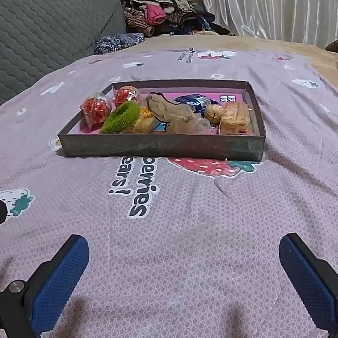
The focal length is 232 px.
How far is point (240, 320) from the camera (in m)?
0.13
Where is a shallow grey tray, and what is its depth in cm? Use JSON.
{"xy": [165, 147], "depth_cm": 30.3}
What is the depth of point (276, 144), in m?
0.30
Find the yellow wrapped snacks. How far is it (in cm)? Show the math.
Pixel: (235, 119)
Edges: (221, 118), (250, 118)
Span in the image = 250 − 221 = 29 px
Physical span ≈ 4.1 cm
Distance from the camera = focal length × physical span / span in the image = 232 × 4.1 / 29 = 32.8 cm
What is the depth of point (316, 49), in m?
1.18
